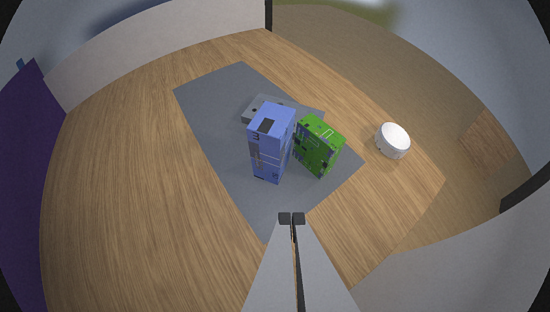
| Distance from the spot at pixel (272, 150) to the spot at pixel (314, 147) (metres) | 0.08 meters |
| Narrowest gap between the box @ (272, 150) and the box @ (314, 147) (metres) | 0.01 meters |
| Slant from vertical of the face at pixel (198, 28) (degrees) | 0° |
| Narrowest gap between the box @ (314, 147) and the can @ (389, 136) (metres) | 0.13 meters |
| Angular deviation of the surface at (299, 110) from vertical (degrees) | 90° |
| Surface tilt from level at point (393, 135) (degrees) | 0° |
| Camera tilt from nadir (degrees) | 34° |
